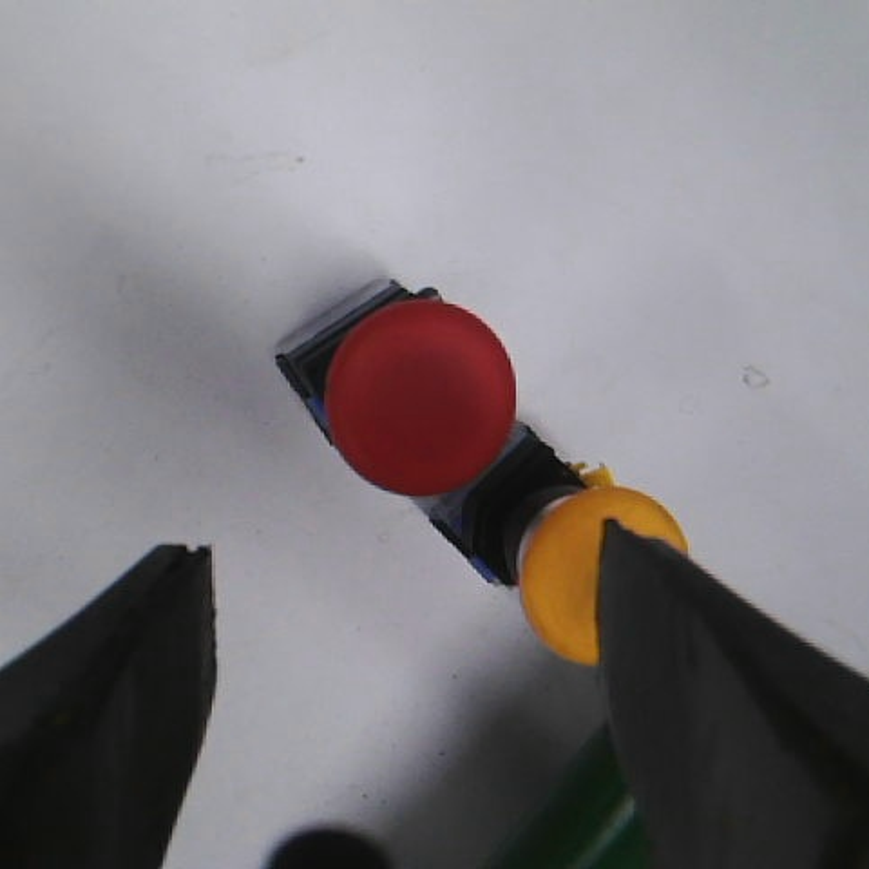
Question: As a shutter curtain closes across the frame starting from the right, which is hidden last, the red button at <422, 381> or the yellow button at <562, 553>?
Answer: the red button

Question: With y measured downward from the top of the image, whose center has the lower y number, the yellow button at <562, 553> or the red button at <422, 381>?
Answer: the red button

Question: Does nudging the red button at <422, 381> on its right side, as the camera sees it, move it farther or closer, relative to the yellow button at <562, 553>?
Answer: farther

